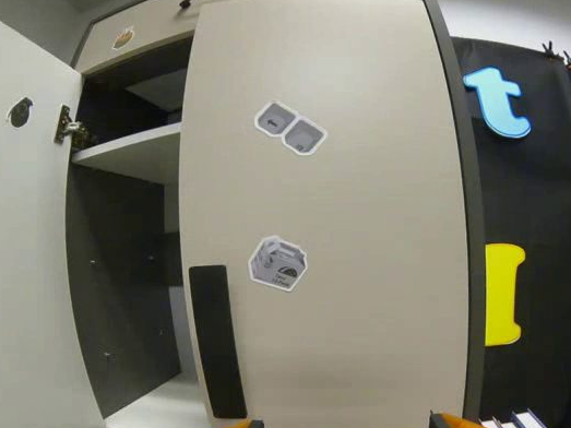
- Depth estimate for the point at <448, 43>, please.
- 31.0 cm.
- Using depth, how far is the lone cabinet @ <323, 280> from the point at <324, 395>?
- 11.3 cm.
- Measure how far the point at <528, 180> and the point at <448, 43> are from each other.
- 77.1 cm.
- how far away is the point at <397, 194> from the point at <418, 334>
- 13.3 cm.
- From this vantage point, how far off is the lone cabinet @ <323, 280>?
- 26.7 cm.
